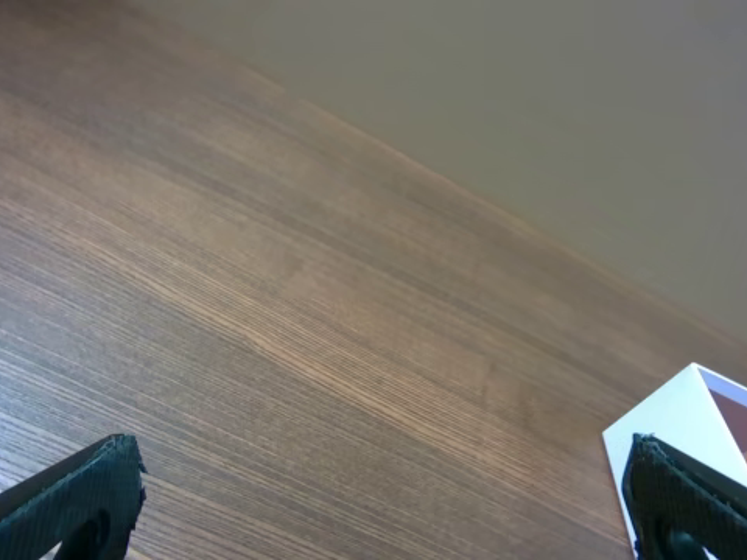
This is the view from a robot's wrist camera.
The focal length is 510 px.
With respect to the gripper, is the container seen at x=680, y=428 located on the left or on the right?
I'd say right.
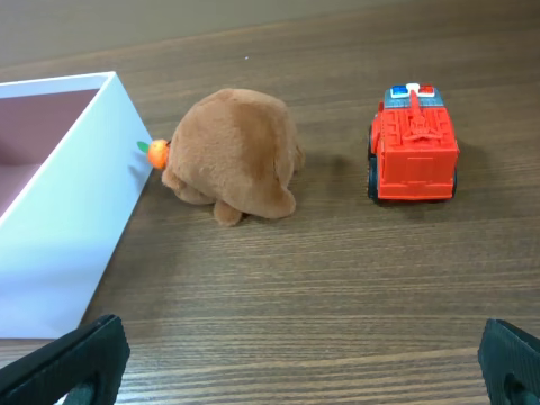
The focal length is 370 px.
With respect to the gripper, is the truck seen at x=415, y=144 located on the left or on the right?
I'd say right.
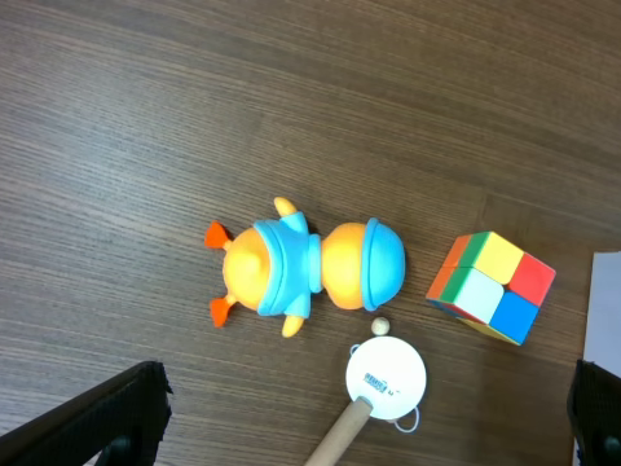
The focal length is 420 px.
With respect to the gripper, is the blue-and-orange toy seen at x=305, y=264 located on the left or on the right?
I'd say left.
